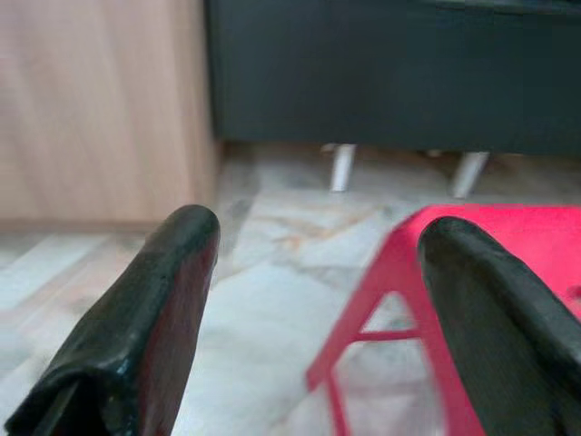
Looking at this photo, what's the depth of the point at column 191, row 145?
71.8 cm
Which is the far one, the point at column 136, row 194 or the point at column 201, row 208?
the point at column 136, row 194
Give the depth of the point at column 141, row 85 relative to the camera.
62.9 cm
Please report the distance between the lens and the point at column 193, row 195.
79.9 cm
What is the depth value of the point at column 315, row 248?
95.2 cm
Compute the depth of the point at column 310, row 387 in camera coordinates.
67.3 cm
